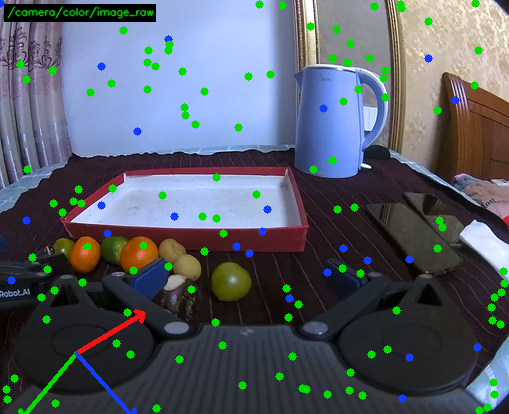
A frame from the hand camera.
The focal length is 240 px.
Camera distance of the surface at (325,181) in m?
0.434
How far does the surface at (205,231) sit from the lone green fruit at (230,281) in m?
0.072
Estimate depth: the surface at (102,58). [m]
0.827
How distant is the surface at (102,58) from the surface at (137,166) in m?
0.774
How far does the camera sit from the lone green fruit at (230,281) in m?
0.184
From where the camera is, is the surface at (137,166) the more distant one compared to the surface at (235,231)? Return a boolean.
True
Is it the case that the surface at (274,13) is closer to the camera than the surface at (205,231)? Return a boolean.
False
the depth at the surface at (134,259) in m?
0.209
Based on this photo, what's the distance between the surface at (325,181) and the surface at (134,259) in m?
0.357
